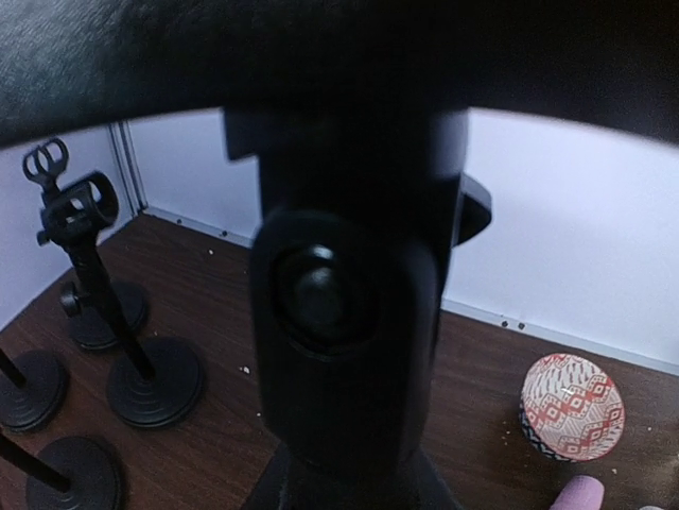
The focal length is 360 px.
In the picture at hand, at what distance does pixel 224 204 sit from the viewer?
541 mm

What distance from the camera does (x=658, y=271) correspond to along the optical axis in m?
0.318

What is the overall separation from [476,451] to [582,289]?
0.782 feet

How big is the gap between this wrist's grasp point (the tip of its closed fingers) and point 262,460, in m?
0.241

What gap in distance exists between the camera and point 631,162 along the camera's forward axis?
0.278 m

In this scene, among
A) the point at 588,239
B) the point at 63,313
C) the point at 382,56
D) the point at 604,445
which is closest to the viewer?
the point at 382,56

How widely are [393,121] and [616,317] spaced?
49.5 cm

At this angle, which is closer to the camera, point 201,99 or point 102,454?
point 201,99

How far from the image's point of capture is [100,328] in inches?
13.98

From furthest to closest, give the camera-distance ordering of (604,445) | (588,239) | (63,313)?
(63,313) > (588,239) > (604,445)

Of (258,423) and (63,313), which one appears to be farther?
(63,313)

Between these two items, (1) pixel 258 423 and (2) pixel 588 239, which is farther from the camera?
(2) pixel 588 239

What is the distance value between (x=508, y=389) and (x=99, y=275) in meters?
0.403

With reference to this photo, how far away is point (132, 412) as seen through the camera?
284 millimetres

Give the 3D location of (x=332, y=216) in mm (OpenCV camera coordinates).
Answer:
(-2, -5, 47)

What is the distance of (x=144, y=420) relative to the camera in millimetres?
281

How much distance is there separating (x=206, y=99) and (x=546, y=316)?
0.486 metres

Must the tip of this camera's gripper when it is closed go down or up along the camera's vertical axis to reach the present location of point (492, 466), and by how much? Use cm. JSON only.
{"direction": "down", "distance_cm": 14.6}

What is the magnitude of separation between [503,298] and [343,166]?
444 millimetres

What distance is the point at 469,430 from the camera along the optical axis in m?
0.309

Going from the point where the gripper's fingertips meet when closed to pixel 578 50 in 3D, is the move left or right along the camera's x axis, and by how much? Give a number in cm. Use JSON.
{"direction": "right", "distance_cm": 2.7}

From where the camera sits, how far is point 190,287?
446mm

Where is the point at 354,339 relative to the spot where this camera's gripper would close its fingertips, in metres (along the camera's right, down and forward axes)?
(0.000, -0.042, -0.041)

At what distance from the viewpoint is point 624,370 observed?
354mm

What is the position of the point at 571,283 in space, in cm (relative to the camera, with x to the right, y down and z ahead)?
(27.8, 3.8, 38.2)

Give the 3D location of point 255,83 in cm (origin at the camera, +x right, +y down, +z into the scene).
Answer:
(-1.1, -2.0, 3.9)

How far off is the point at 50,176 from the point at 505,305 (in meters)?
0.542
